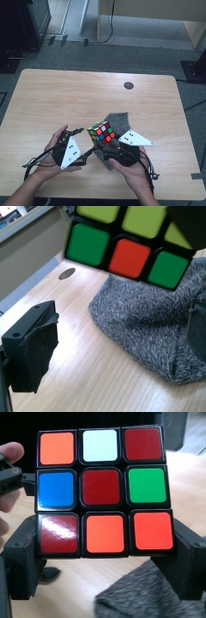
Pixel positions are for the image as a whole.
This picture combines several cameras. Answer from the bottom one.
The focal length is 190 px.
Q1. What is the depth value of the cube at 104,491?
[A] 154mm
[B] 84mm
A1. [B] 84mm

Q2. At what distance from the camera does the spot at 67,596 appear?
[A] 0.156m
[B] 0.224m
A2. [B] 0.224m

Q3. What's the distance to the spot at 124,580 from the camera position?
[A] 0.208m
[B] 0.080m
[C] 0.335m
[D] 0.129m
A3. [A] 0.208m

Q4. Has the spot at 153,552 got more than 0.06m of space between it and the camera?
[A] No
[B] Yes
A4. [B] Yes

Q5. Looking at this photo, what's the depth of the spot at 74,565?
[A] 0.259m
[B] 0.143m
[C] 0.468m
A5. [A] 0.259m

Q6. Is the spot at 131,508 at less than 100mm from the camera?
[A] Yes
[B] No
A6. [A] Yes

